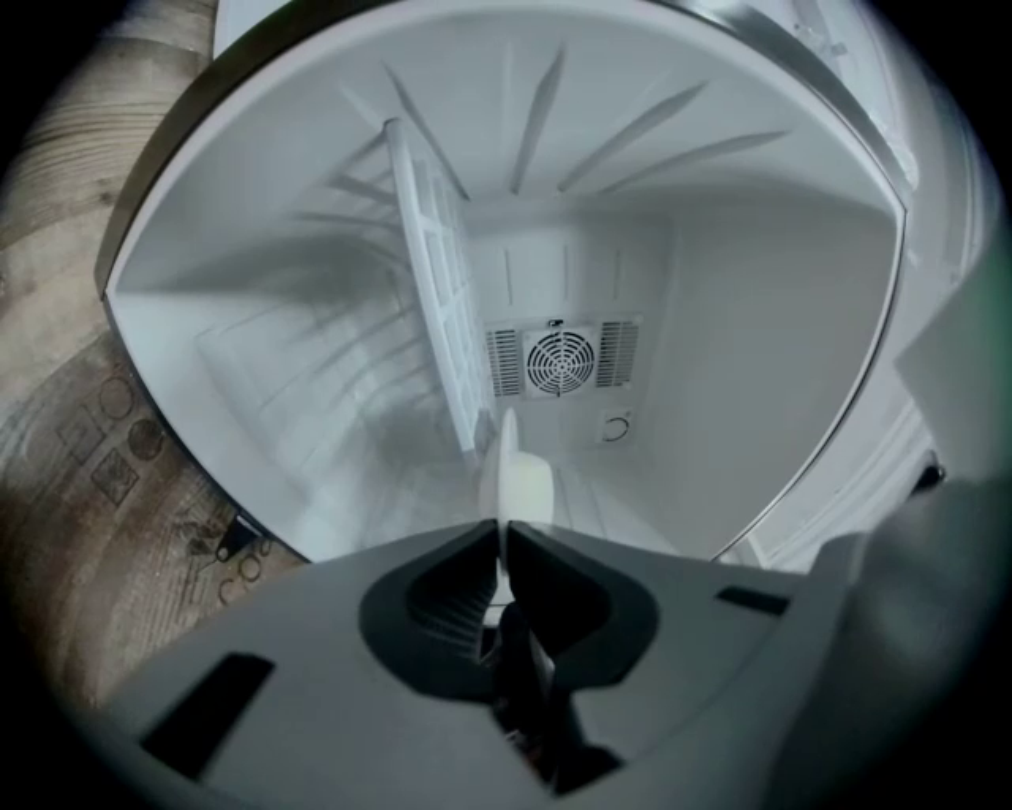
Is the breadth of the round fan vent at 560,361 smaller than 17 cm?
yes
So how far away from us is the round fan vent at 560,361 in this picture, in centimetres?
26.3 cm
